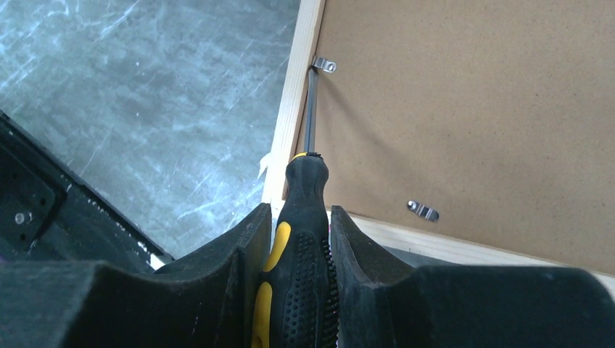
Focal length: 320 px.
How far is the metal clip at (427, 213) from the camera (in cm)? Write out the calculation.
Real span ~ 2.2 cm
Endpoints: (407, 204), (438, 218)
Span in pixels = sqrt((438 - 407)**2 + (218 - 204)**2) = 34 px
Distance = focal length * real span / span in pixels = 320 * 2.2 / 34 = 20.7 cm
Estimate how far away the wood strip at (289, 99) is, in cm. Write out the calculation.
Real span ~ 1.8 cm
Endpoints: (281, 98), (304, 103)
Span in pixels = sqrt((304 - 281)**2 + (103 - 98)**2) = 24 px
Distance = focal length * real span / span in pixels = 320 * 1.8 / 24 = 24.0 cm
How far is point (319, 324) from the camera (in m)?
0.096
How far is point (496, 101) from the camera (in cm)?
20.8
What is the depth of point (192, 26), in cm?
26.1
